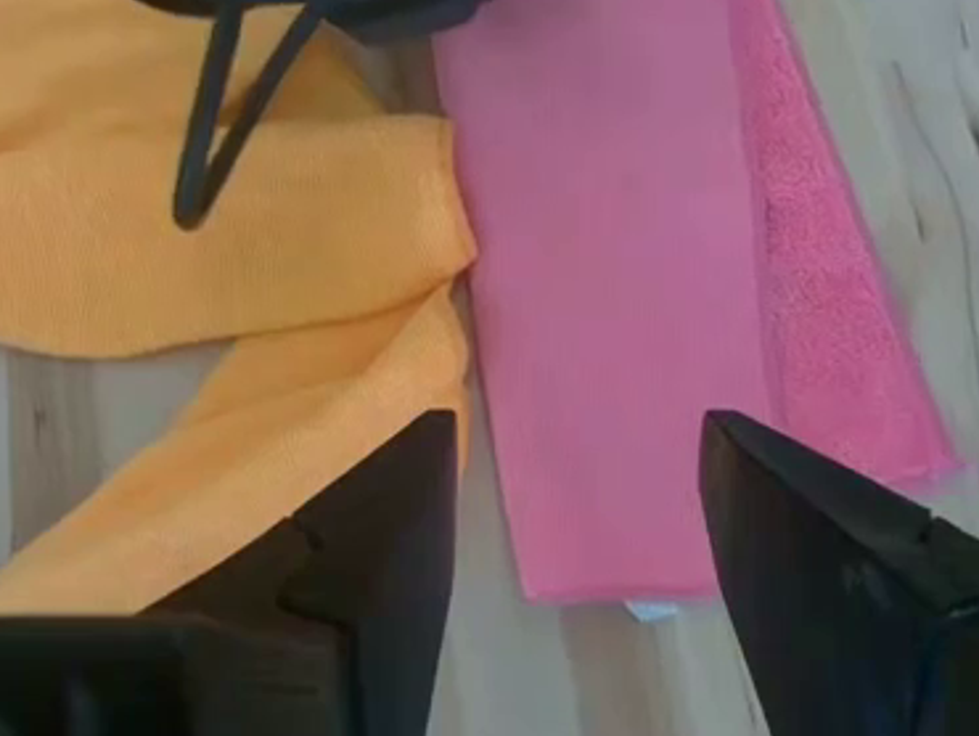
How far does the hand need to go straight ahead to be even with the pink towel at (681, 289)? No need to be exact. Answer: 24 cm
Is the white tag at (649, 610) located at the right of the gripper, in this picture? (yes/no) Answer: Yes
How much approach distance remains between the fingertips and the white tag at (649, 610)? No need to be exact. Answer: 18 cm
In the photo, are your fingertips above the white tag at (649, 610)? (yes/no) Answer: Yes
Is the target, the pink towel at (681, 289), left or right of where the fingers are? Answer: Right
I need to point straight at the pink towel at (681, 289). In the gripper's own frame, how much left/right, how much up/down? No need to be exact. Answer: 7 cm right, 7 cm down
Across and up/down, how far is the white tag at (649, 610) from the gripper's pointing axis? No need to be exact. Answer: 5 cm right, 18 cm down
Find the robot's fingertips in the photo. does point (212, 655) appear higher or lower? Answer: Lower
